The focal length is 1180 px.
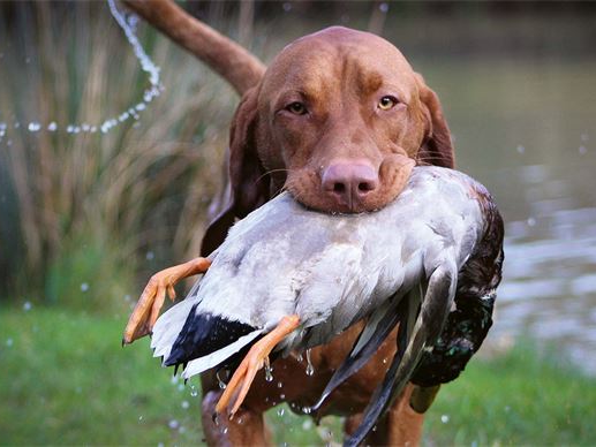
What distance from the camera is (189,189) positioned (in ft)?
23.4

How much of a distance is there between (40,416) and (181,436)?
0.89 m

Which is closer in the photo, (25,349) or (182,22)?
(182,22)

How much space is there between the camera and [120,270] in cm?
702

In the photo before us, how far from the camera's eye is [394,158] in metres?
2.91

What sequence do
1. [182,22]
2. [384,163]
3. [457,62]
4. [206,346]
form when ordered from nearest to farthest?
[206,346]
[384,163]
[182,22]
[457,62]

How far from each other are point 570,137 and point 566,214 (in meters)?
3.09

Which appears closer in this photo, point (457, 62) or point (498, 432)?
point (498, 432)

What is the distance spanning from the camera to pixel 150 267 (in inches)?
280

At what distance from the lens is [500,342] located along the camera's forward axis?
6523 mm

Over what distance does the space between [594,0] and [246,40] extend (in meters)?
18.0

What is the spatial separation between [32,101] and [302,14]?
3026 millimetres

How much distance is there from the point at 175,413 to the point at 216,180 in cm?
222

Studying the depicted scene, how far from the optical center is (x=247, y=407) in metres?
3.44

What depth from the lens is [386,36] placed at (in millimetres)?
19015

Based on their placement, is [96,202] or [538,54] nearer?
[96,202]

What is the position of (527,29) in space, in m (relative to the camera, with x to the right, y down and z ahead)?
(4.35, -3.68, 22.23)

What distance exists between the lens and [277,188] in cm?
341

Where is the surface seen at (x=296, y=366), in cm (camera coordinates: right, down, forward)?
(0, 41, 336)

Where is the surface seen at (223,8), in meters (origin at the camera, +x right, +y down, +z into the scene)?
(-0.46, -1.31, 7.19)

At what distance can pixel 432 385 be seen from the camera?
9.66 ft

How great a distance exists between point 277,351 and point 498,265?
2.22ft

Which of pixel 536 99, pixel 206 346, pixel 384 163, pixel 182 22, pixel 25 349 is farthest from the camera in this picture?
pixel 536 99
